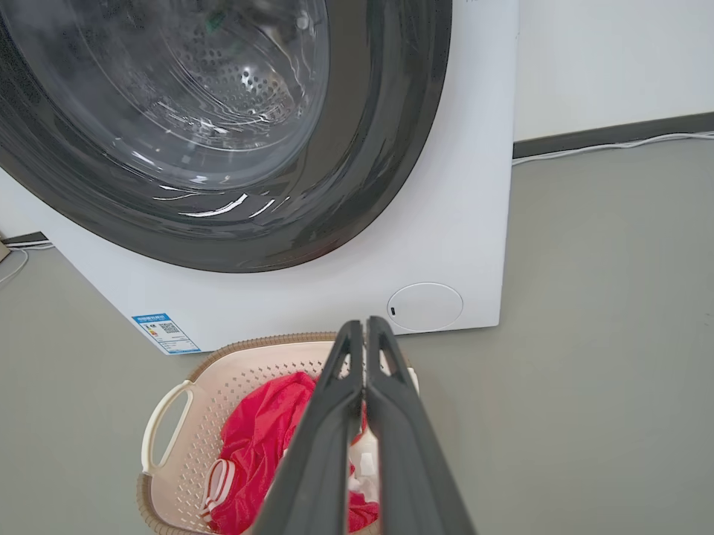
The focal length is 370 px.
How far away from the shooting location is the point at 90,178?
15.69 inches

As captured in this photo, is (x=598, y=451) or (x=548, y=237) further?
(x=548, y=237)

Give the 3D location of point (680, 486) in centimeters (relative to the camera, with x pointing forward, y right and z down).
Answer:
(36.1, 34.0, 23.1)

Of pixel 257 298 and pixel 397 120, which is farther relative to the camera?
pixel 257 298

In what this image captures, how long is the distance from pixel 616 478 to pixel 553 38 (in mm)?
701

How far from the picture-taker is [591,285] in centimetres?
55.8

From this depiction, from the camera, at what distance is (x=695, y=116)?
2.339ft

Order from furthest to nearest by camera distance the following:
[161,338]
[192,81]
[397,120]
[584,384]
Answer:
[161,338] > [584,384] > [192,81] > [397,120]

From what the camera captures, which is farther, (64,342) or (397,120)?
(64,342)

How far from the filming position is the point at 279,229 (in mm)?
410

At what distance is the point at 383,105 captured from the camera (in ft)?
0.994

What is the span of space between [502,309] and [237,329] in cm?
42.7

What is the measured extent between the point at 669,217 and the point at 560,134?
0.903 ft

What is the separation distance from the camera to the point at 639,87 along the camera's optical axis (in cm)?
68.6

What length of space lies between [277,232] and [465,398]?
33.1 centimetres

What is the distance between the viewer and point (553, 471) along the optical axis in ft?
1.320

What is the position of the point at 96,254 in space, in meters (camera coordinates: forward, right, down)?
(0.489, -0.357, -0.018)

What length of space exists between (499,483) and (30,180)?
62.5 centimetres

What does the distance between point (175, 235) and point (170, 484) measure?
0.941 feet

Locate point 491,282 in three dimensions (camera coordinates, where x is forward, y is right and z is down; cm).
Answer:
(48.4, 18.0, 2.1)

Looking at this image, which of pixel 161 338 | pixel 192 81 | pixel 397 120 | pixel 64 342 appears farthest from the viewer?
pixel 64 342

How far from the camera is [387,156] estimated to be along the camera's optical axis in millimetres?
333

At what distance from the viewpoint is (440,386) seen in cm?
51.0
